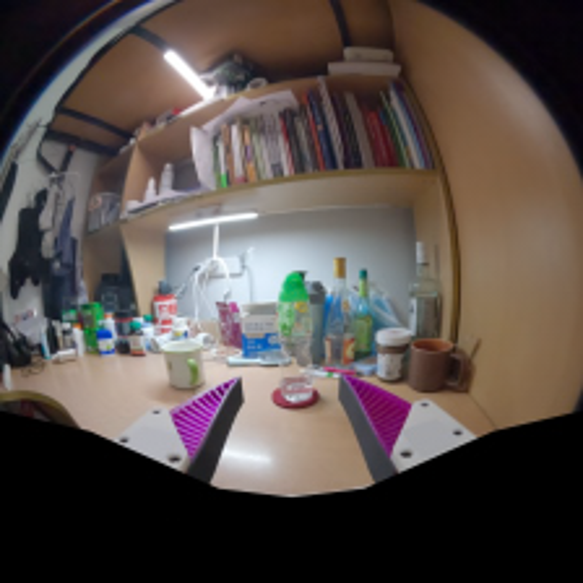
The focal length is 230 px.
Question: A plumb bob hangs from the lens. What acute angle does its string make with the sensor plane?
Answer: 3 deg

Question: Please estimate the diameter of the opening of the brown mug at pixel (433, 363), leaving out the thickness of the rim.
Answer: 3.5 inches

